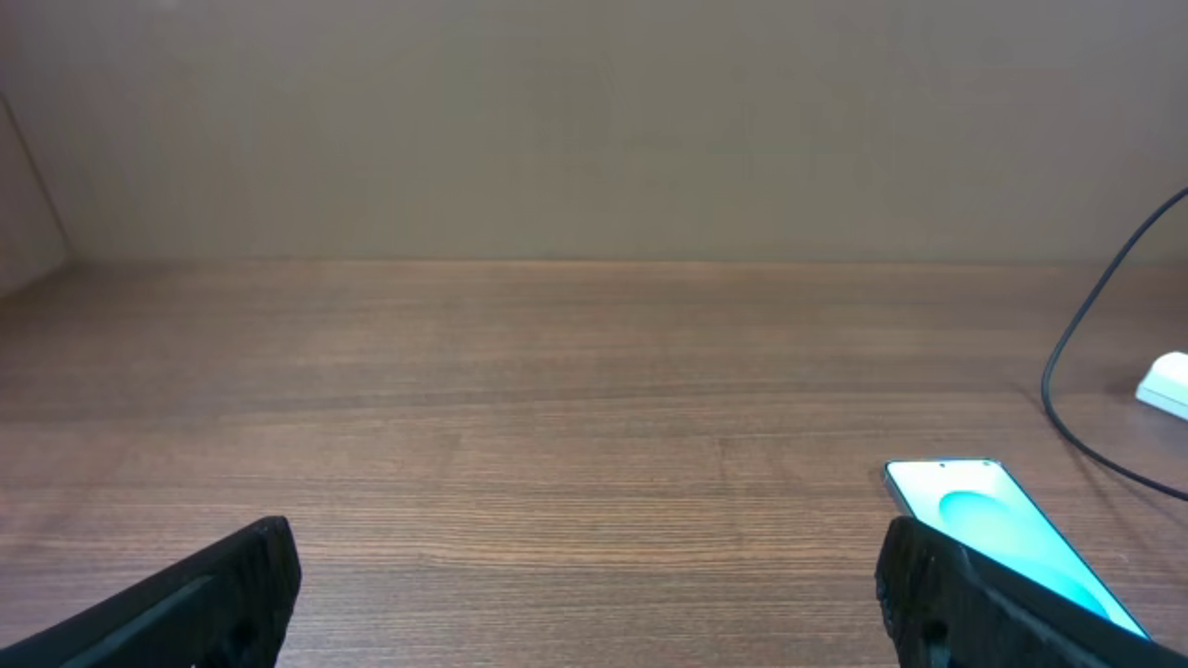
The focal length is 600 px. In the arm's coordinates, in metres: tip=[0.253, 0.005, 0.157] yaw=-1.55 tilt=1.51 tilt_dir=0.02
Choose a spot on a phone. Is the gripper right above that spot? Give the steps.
Phone: pixel (962, 494)
Where the gripper would land: below the image
Error right in the image ~ 0.207 m
Error up in the image ~ 0.178 m
Image right, in the arm's axes = (cos(yaw), sin(yaw)) = (cos(-1.55), sin(-1.55)) = (0.021, -1.000)
Image up, in the arm's axes = (-sin(yaw), cos(yaw)) = (1.000, 0.021)
Move = error right * image right + error up * image up = 0.207 * (0.021, -1.000) + 0.178 * (1.000, 0.021) = (0.182, -0.203) m
Goal = tip + move = (0.253, 0.005) + (0.182, -0.203) = (0.435, -0.198) m
Length of the move = sqrt(0.182**2 + (-0.203)**2) = 0.273 m
Lined up (within 0.02 m)? 0.273 >= 0.02, so no
